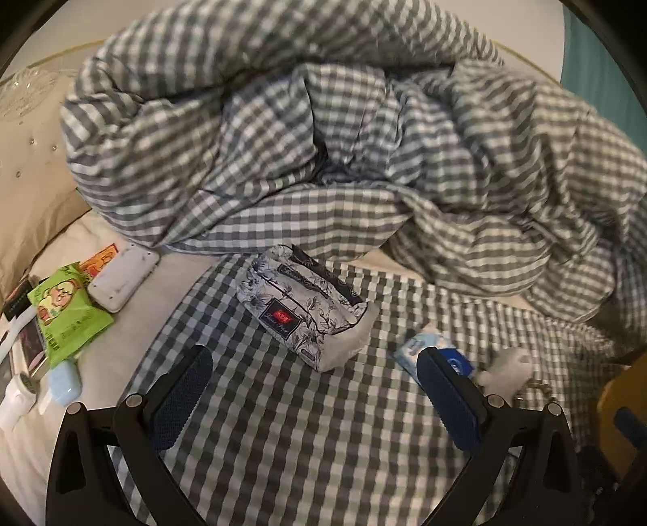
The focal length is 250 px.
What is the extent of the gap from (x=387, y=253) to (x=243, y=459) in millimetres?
305

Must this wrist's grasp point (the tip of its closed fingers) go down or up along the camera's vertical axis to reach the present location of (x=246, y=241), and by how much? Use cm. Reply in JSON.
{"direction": "up", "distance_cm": 7.6}

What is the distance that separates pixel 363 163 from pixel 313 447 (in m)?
0.30

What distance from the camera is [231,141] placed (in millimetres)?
227

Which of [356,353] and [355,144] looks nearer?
[356,353]

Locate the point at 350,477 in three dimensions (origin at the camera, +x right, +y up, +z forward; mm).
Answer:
(28, -156, 147)

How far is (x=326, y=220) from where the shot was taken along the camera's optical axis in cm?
27.4

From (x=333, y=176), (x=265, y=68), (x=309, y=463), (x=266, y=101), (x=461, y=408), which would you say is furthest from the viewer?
(x=333, y=176)

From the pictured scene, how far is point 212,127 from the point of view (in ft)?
0.71

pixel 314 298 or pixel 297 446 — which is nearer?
pixel 297 446

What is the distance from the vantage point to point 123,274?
253 mm

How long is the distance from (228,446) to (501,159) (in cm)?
37.2

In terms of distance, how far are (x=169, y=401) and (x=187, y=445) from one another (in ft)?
0.43

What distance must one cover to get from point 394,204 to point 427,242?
0.190 feet

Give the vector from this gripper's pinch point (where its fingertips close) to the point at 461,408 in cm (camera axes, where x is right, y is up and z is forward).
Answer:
(5.2, -1.1, -6.3)

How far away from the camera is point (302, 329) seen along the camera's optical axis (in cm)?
22.1

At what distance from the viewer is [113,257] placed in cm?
28.7

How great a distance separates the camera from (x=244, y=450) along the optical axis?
15.6 centimetres

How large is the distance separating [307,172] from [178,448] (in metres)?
0.34

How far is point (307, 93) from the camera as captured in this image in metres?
0.21

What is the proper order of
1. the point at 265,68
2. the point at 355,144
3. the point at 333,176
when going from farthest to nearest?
the point at 333,176, the point at 355,144, the point at 265,68

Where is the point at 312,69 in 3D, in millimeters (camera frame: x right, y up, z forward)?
(-2, 206, 185)

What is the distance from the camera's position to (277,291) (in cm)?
24.0

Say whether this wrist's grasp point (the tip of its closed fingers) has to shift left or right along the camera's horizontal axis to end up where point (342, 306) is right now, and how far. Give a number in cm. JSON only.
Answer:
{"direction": "right", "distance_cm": 2.6}

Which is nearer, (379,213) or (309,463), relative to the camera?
(309,463)

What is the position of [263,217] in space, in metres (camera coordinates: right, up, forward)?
(-0.058, 0.068, 0.275)

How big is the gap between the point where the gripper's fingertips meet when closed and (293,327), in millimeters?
97
